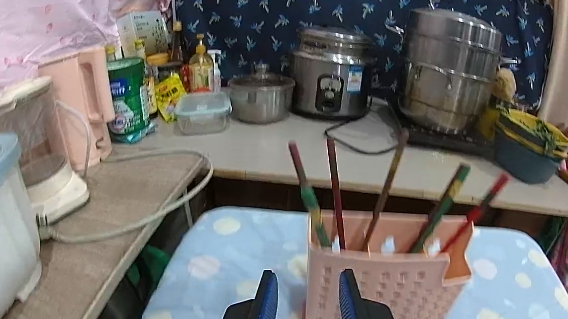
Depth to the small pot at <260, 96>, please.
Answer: around 0.772 meters
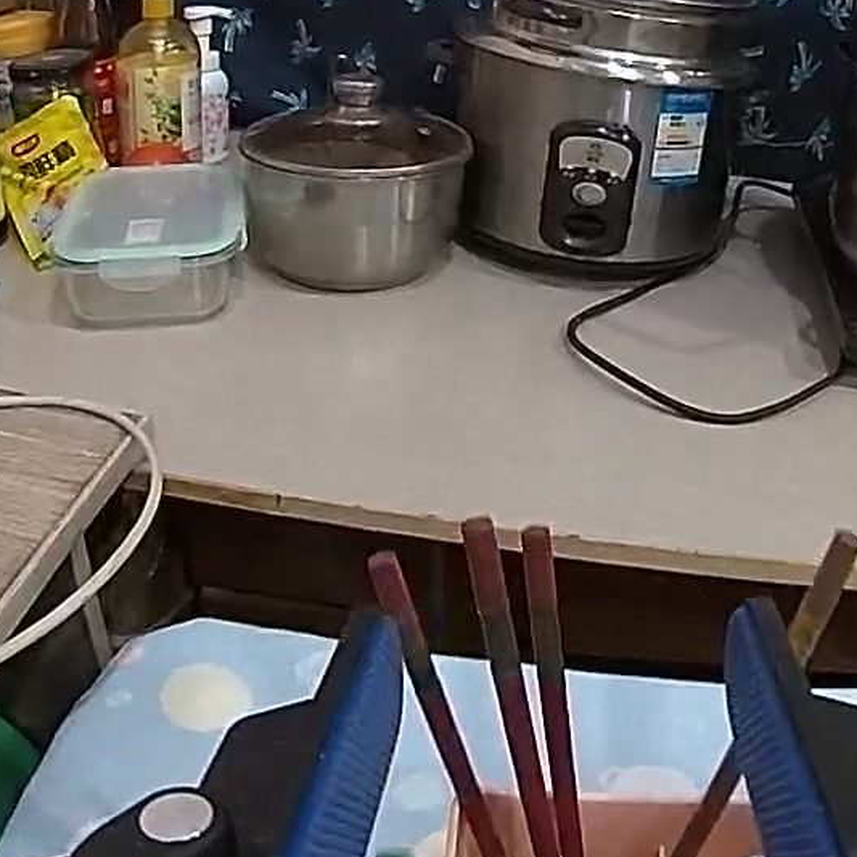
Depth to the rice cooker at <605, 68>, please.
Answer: around 0.727 meters
